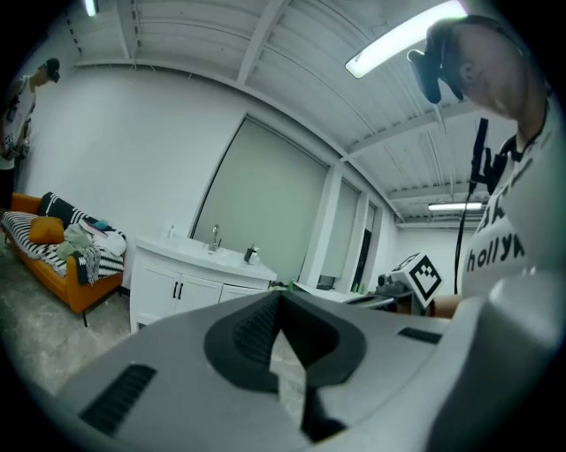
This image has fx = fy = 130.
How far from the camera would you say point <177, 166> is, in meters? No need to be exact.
1.1 m

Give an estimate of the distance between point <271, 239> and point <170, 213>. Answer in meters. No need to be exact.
1.2 m

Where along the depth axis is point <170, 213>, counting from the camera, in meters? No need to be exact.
1.1 m

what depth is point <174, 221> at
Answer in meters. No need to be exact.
1.1 m

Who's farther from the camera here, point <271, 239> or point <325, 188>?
point <325, 188>

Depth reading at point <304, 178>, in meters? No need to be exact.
2.0 m

